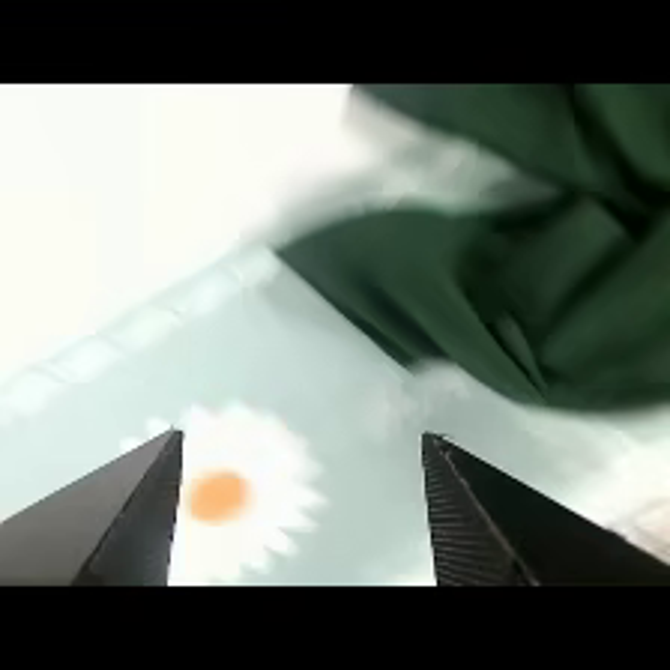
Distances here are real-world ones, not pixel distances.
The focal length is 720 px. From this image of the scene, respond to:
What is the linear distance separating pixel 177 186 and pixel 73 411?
5.00 inches

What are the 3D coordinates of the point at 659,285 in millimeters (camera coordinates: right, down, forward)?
(195, -34, 402)

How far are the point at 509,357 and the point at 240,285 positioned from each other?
0.163 meters

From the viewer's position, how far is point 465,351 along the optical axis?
1.332ft

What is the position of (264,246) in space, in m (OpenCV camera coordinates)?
(-0.024, -0.050, 0.361)

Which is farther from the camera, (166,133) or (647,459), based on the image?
(647,459)

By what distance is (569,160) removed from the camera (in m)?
0.376

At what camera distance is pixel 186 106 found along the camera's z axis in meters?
0.330

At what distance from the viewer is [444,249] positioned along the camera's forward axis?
38.0cm

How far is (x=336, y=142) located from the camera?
1.148ft

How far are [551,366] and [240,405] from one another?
182mm

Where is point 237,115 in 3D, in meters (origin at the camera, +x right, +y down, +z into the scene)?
(-0.035, -0.108, 0.336)

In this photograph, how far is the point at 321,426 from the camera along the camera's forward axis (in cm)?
40.6

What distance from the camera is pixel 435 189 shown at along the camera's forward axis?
36.9cm

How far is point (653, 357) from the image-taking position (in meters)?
0.427

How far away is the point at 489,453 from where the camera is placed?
44.2 centimetres

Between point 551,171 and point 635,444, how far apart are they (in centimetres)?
19.8

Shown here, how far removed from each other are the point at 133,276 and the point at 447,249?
0.163 metres

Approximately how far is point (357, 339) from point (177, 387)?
99 mm
